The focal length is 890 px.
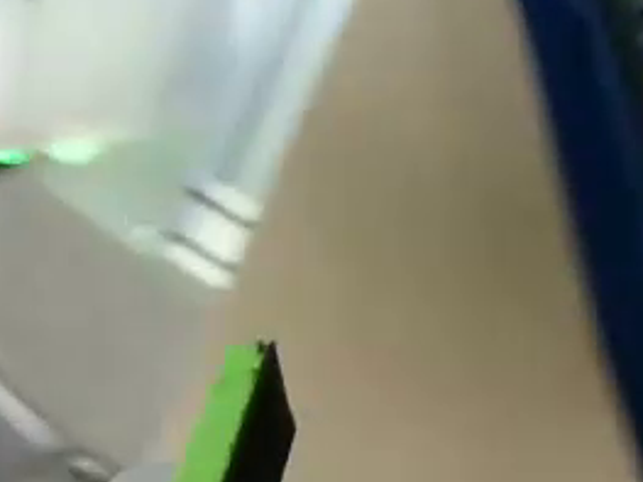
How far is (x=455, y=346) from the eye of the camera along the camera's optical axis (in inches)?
12.17

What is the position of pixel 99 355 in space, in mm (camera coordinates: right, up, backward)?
(-423, -221, -1657)

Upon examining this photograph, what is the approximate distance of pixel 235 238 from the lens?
1.668 feet

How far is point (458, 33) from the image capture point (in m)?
0.281

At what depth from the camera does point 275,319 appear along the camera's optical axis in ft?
1.103

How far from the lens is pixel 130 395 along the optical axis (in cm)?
164.9

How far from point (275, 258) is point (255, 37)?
0.173m

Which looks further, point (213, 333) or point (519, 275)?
point (213, 333)

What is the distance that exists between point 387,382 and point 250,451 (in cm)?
20.3

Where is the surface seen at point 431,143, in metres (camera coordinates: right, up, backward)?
(0.036, 0.032, -0.294)

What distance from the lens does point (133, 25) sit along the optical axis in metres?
0.407

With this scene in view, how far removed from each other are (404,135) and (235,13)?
0.639ft

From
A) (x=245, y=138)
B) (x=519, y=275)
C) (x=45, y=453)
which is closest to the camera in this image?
(x=519, y=275)

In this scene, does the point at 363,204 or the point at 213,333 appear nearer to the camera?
the point at 363,204

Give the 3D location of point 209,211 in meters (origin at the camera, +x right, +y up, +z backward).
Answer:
(-0.064, 0.016, -0.508)

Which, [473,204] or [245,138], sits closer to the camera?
[473,204]

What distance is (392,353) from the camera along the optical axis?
32.0 cm

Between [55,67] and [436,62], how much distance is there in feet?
0.589

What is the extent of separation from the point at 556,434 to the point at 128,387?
1.430m

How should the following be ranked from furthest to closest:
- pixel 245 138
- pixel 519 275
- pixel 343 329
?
1. pixel 245 138
2. pixel 343 329
3. pixel 519 275

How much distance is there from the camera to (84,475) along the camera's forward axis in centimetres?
169.8

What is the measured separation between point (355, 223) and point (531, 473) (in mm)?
110

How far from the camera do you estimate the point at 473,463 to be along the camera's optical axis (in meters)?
0.319
